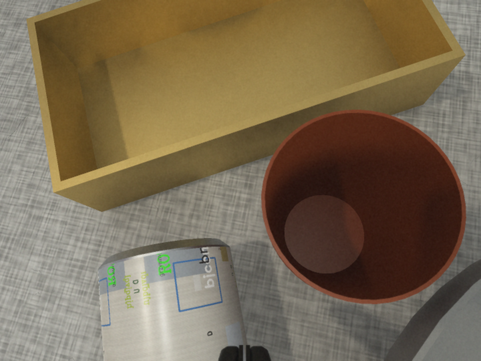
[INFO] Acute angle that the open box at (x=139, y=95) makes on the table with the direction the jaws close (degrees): 18
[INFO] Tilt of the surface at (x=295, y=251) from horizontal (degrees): 0
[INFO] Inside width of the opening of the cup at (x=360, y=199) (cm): 7
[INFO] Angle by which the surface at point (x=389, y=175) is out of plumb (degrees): 6
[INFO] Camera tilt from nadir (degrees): 17
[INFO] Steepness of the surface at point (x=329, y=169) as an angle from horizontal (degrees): 82
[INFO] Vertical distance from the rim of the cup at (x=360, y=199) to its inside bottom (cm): 9
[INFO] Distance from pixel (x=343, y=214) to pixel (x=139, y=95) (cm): 16
